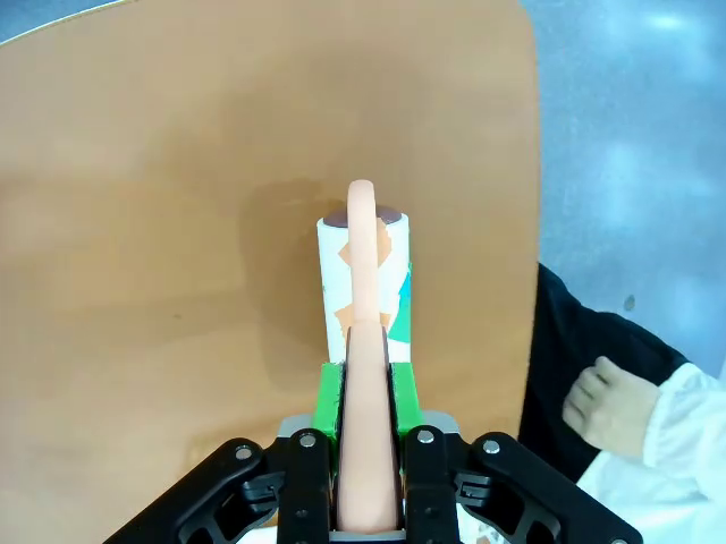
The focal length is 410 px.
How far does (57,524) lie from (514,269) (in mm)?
452

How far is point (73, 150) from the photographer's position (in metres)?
0.184

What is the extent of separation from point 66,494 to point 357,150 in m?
0.351

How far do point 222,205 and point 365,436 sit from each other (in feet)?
0.536

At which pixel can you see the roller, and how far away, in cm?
(363, 273), 15.6 cm

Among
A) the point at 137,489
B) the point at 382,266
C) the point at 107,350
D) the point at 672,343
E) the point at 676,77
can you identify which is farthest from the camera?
the point at 672,343

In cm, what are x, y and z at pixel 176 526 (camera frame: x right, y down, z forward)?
(-3.9, 5.3, 7.0)

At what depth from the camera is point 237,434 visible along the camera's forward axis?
0.269m

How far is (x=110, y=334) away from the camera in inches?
8.75

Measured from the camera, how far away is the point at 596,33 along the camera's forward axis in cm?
109.8

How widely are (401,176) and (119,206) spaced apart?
0.168 m

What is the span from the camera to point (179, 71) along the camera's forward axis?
0.625 feet

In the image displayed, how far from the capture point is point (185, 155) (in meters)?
0.206

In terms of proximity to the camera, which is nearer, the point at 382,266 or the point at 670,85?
the point at 382,266

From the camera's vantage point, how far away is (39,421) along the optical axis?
220mm

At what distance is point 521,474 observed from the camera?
8.6 cm

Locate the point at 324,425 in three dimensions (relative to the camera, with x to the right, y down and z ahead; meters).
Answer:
(-0.010, 0.040, 0.107)

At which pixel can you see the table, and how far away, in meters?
(171, 227), 0.216 meters

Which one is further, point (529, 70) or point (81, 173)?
point (529, 70)
